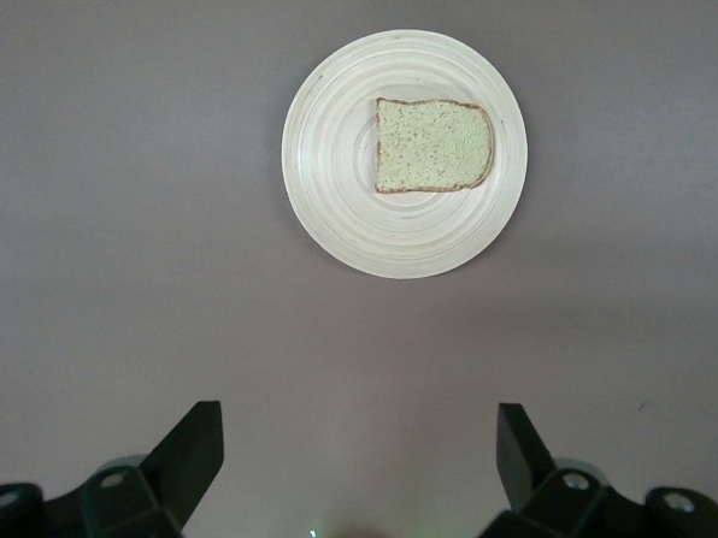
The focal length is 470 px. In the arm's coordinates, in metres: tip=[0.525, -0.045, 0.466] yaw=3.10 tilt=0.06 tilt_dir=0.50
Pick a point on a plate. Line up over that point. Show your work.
Plate: pixel (398, 236)
Where the gripper would land: (399, 261)
Offset right in the image ~ -0.002 m
Offset up in the image ~ 0.032 m
Image right, in the arm's axes = (cos(yaw), sin(yaw)) = (cos(3.10), sin(3.10)) = (-0.999, 0.042)
Image up, in the arm's axes = (-sin(yaw), cos(yaw)) = (-0.042, -0.999)
Move = offset right * image right + offset up * image up = -0.002 * (-0.999, 0.042) + 0.032 * (-0.042, -0.999) = (0.001, -0.032) m
Target = tip + move = (0.525, -0.045) + (0.001, -0.032) = (0.526, -0.077) m
Distance to move = sqrt(0.001**2 + (-0.032)**2) = 0.032 m
Lined up before the move (within 0.02 m)? 0.032 >= 0.02, so no
